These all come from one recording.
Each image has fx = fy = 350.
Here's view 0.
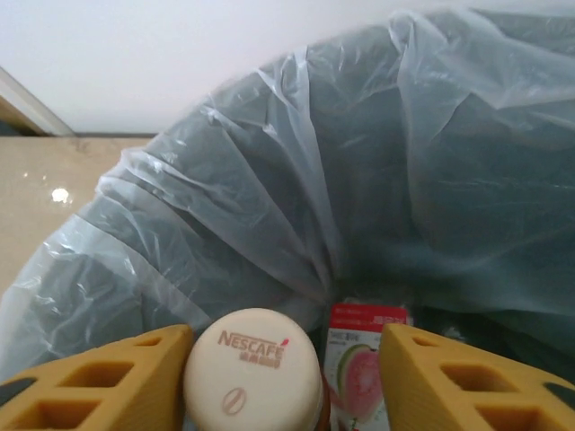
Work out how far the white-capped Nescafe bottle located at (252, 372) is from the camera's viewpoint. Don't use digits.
eight centimetres

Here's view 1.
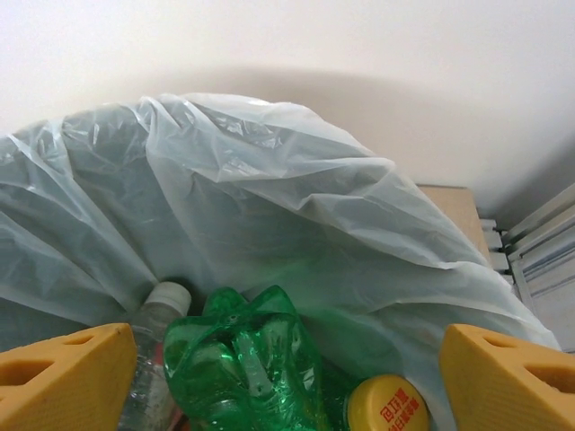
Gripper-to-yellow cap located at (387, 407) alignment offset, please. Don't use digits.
right four centimetres and down five centimetres

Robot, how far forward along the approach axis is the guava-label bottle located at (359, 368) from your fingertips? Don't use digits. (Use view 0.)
nine centimetres

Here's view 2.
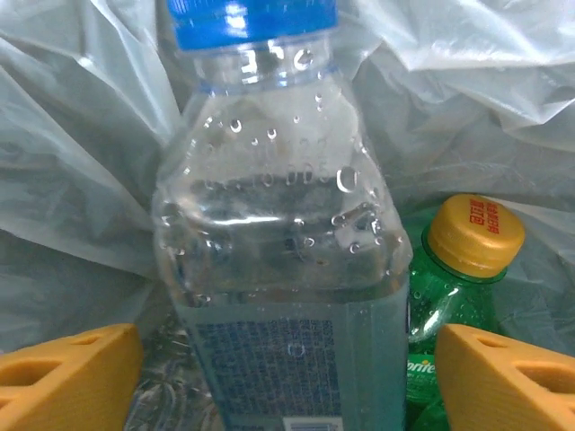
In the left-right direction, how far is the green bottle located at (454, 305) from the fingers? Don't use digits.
right seven centimetres

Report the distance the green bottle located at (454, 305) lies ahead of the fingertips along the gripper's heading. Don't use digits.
four centimetres

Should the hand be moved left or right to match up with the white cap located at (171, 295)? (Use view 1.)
left

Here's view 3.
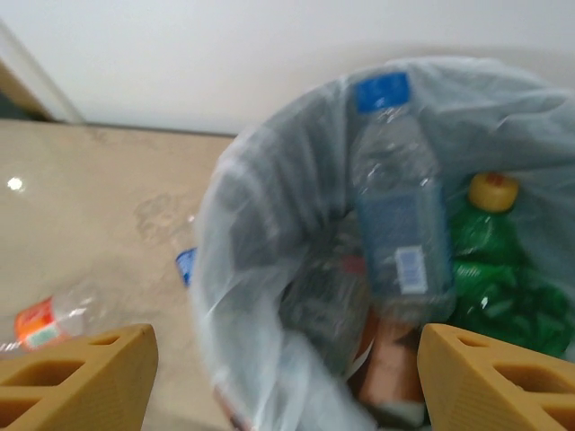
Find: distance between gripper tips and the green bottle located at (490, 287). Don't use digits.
twenty centimetres

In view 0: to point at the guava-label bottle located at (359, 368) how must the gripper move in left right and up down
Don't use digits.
right five centimetres and down twelve centimetres

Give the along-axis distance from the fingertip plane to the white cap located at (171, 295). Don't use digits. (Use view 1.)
eleven centimetres

